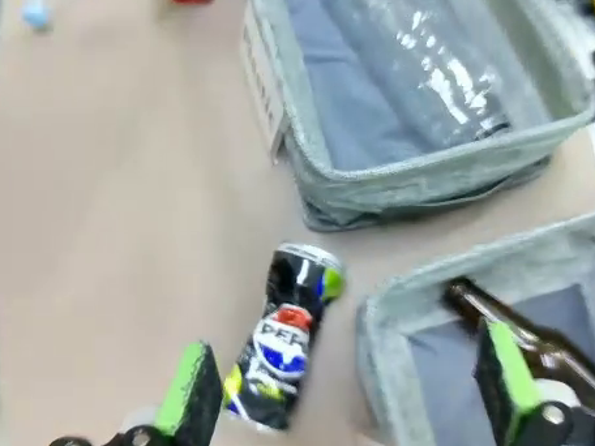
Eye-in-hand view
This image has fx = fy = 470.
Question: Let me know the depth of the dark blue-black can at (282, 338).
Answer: 31.0 centimeters

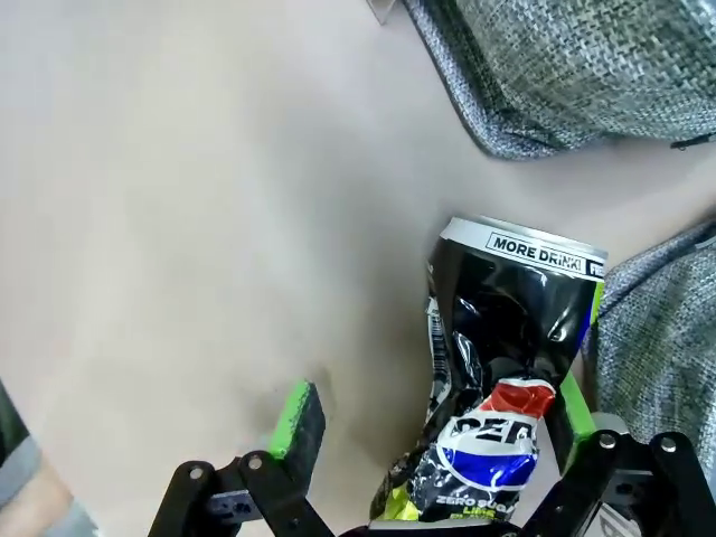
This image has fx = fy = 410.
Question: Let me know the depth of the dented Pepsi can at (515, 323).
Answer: 10.2 centimeters

